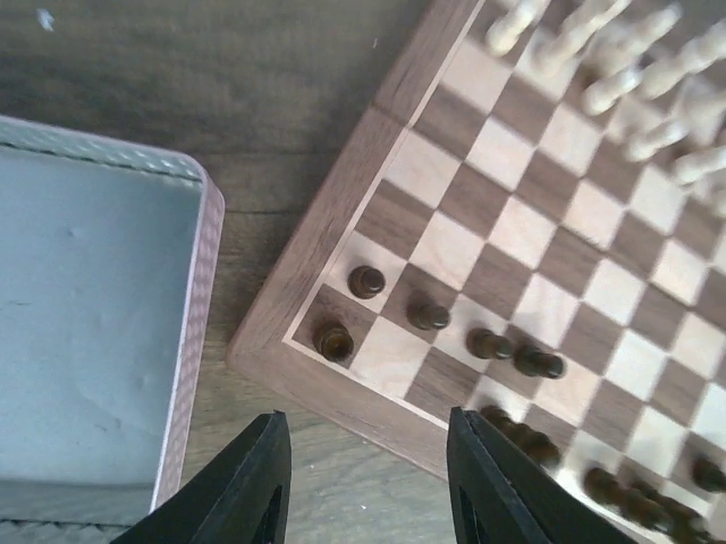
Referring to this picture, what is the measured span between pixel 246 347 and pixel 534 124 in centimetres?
18.5

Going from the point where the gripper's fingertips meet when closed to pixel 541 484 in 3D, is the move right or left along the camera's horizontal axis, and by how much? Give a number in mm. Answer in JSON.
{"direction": "right", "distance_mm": 23}

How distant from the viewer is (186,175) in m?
0.212

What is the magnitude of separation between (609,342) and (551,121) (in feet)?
0.401

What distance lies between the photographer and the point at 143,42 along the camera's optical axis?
22.5 cm

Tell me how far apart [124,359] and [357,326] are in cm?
11.4

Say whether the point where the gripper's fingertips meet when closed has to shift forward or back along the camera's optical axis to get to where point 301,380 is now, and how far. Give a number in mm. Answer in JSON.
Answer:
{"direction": "forward", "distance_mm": 112}

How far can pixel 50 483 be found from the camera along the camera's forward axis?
0.206 meters

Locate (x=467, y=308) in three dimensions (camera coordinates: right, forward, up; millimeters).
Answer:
(50, 223, -16)

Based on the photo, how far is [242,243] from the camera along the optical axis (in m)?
0.229

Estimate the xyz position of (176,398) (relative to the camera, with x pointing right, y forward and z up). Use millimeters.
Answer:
(-77, 177, -49)

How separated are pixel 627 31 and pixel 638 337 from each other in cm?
15.8

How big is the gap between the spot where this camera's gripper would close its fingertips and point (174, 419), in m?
0.118

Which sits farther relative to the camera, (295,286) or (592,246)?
(592,246)

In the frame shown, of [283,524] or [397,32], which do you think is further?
[397,32]

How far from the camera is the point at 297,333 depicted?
0.207 m

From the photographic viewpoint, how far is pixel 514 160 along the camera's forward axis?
9.07 inches

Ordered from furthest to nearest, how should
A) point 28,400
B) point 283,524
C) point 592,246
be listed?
point 592,246 > point 28,400 > point 283,524

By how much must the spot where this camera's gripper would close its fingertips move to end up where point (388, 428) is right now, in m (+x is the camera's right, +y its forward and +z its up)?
(0.009, 0.118, -0.039)

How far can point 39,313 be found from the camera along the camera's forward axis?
20.7 centimetres

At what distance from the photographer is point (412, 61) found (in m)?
0.223

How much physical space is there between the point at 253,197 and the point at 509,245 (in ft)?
0.442

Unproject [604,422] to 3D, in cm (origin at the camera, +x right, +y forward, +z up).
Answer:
(12.5, 23.4, -7.8)

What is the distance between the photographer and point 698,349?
24.5 cm

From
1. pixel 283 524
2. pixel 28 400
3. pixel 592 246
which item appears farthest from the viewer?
pixel 592 246

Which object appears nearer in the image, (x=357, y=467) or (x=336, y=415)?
(x=336, y=415)
